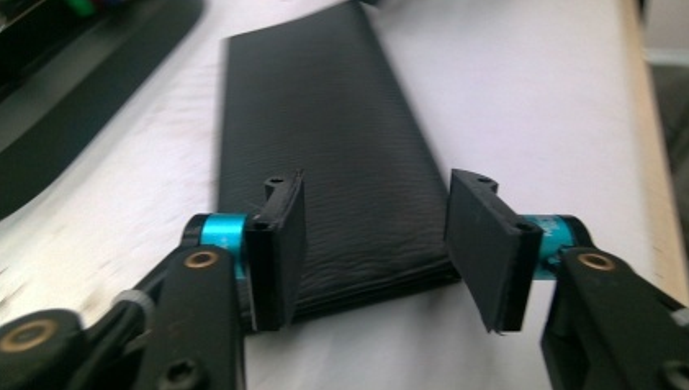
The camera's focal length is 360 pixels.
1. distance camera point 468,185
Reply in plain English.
Somewhere near 90 mm.
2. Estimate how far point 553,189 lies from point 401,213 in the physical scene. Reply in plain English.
About 63 mm.
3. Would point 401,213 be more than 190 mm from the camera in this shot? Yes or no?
no
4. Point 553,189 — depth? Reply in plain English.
It's 139 mm away.
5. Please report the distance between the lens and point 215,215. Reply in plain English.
It's 86 mm away.
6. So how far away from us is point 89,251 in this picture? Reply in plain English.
Maybe 176 mm.
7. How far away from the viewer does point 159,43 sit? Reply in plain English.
Roughly 262 mm from the viewpoint.
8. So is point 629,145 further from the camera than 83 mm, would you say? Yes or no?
yes
